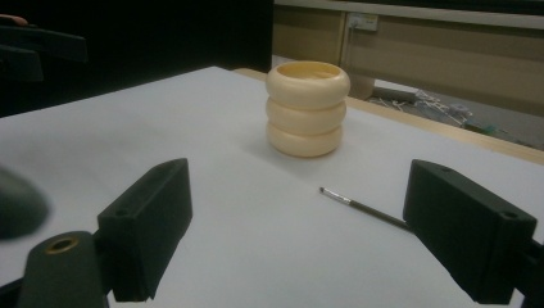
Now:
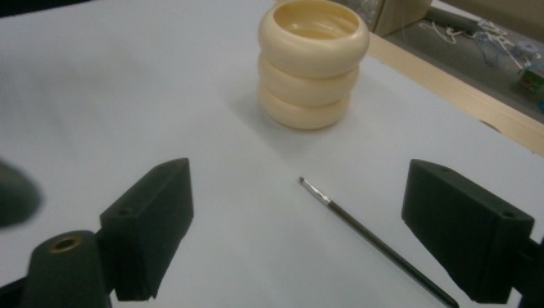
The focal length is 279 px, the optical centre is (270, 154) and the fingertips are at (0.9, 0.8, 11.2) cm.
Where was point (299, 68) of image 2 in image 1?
[301, 102]
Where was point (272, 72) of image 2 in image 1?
[279, 111]
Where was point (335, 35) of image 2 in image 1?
[324, 77]
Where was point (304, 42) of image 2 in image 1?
[302, 83]
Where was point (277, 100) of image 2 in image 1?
[285, 134]
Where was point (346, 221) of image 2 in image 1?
[368, 213]
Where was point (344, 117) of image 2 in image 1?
[341, 146]
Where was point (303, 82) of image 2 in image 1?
[305, 114]
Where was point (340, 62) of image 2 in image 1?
[332, 95]
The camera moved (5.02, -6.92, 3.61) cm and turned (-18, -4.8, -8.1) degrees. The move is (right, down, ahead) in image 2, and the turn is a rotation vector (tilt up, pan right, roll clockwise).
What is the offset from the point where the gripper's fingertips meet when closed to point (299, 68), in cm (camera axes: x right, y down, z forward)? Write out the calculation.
Match in image 1: (301, 102)
Lens distortion: small
With the camera's turn undone = (301, 102) rotated by (18, 4.8, 8.1) degrees = (345, 8)
Parallax in y = 8 - 68 = -60 px
Pixels from centre = 8 - 154 = -146 px
Depth = (focal length · move down - pixels from centre · move ahead) / parallax = (279 · (-6.92) - (-146) · 3.61) / (-60) = (-1930.68 - (-527.06)) / (-60) = -1403.62 / (-60) = 23.4 cm
Right of the camera = (x - centre x) · depth / focal length = (299 - 270) · 23.4 / 279 = 2.4 cm
Down from the camera = (y - centre y) · depth / focal length = (68 - 154) · 23.4 / 279 = -7.2 cm
From the fingertips = (right, down, depth) - fingertips = (2.4, -7.2, 23.4) - (0.9, 0.8, 11.2) = (1.5, -8.0, 12.2) cm
Between the fingers? no
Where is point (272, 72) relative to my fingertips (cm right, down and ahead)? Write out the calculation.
Match in image 1: (279, 111)
Lens distortion: small
With the camera's turn undone = (279, 111) rotated by (18, 4.8, 8.1) degrees = (318, 17)
Parallax in y = 17 - 72 = -55 px
Pixels from centre = 17 - 154 = -137 px
Depth = (focal length · move down - pixels from centre · move ahead) / parallax = (279 · (-6.92) - (-137) · 3.61) / (-55) = (-1930.68 - (-494.57)) / (-55) = -1436.11 / (-55) = 26.1 cm
Right of the camera = (x - centre x) · depth / focal length = (272 - 270) · 26.1 / 279 = 0.2 cm
Down from the camera = (y - centre y) · depth / focal length = (72 - 154) · 26.1 / 279 = -7.7 cm
From the fingertips = (right, down, depth) - fingertips = (0.2, -7.7, 26.1) - (0.9, 0.8, 11.2) = (-0.7, -8.5, 14.9) cm
Between the fingers? no
